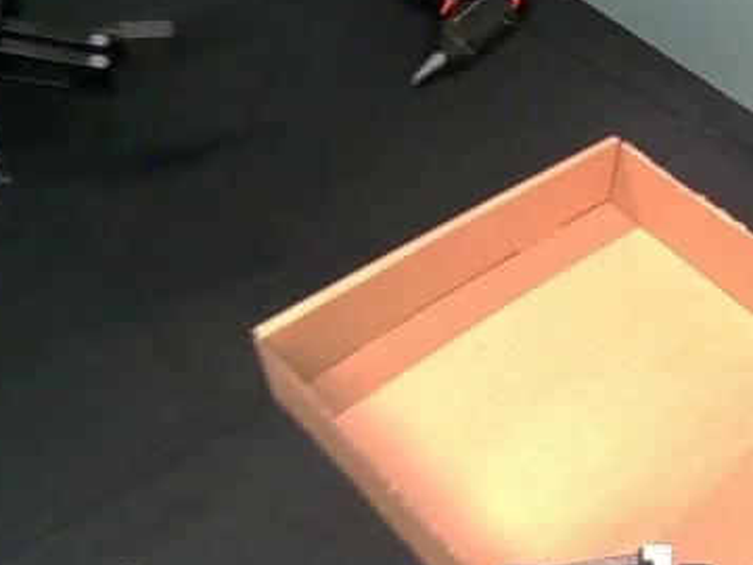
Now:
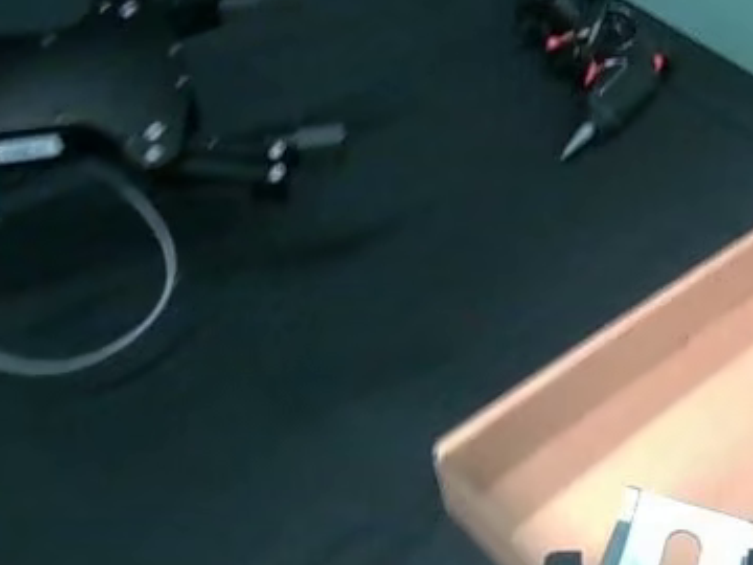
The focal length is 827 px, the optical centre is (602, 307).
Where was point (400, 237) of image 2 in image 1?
[243, 149]
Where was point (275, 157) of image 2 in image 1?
[96, 45]
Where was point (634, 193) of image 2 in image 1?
[481, 119]
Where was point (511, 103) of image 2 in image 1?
[366, 30]
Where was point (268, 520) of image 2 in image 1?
[90, 405]
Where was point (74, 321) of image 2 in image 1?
out of view
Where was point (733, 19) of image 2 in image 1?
out of view
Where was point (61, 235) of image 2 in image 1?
out of view
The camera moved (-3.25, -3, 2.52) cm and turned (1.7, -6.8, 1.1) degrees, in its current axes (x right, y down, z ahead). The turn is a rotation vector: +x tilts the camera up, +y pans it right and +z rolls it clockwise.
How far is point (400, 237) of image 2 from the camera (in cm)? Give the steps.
Same point in image 1: (243, 149)
Lens distortion: small
Corrected for the turn = (243, 149) rotated by (-1.7, 6.8, -1.1) degrees = (353, 186)
Parallax in y = 186 − 237 = -51 px
Pixels from centre = 186 − 307 = -121 px
Depth = (focal length × move down − pixels from centre × move ahead) / parallax = (827 × (-3) − (-121) × 2.52) / (-51) = (-2481 − (-304.92)) / (-51) = -2176.08 / (-51) = 42.7 cm
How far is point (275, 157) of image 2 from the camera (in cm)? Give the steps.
Same point in image 1: (96, 45)
Lens distortion: small
Corrected for the turn = (96, 45) rotated by (-1.7, 6.8, -1.1) degrees = (222, 95)
Parallax in y = 95 − 157 = -62 px
Pixels from centre = 95 − 307 = -212 px
Depth = (focal length × move down − pixels from centre × move ahead) / parallax = (827 × (-3) − (-212) × 2.52) / (-62) = (-2481 − (-534.24)) / (-62) = -1946.76 / (-62) = 31.4 cm
